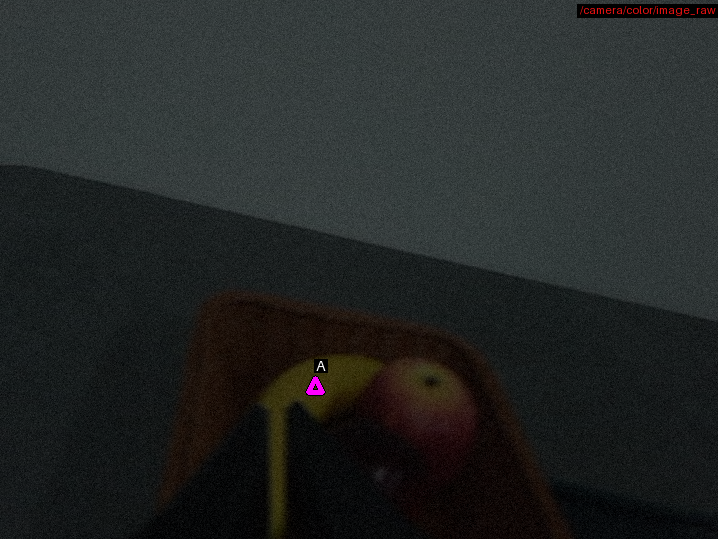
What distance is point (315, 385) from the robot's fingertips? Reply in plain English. 30.3cm.
